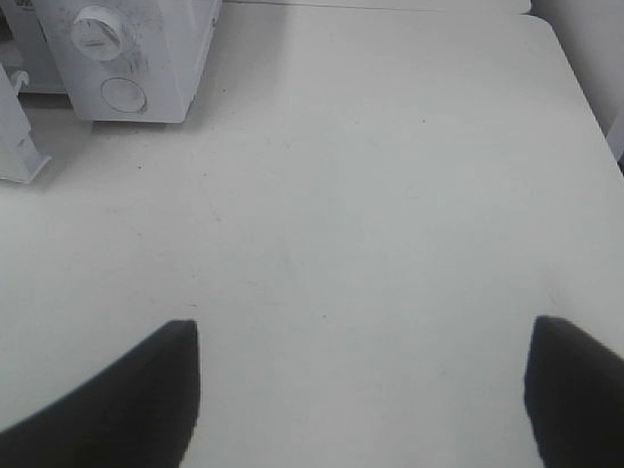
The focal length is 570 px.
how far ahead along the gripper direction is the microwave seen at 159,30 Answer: About 36.9 cm
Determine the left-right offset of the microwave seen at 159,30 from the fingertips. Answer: 15.1 cm left
